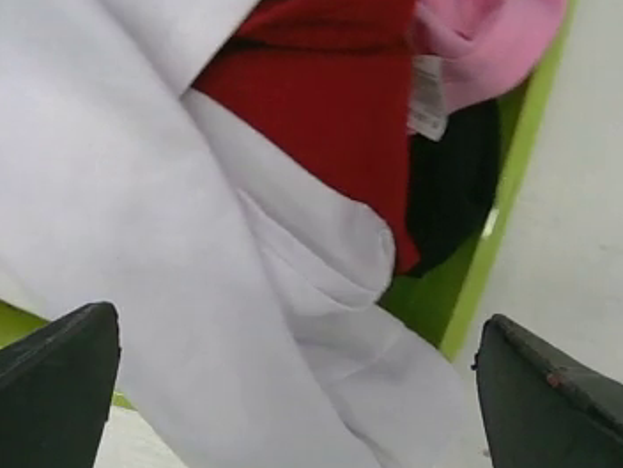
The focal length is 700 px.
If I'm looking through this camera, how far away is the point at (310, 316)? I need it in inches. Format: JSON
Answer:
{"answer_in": 9.2}
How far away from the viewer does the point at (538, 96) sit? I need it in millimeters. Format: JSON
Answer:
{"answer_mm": 281}
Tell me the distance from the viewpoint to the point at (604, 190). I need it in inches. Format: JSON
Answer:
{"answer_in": 13.7}
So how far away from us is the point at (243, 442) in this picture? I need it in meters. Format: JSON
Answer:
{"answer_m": 0.235}
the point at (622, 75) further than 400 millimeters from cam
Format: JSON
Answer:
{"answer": false}
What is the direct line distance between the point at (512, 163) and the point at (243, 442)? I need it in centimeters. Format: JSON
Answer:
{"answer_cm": 15.2}
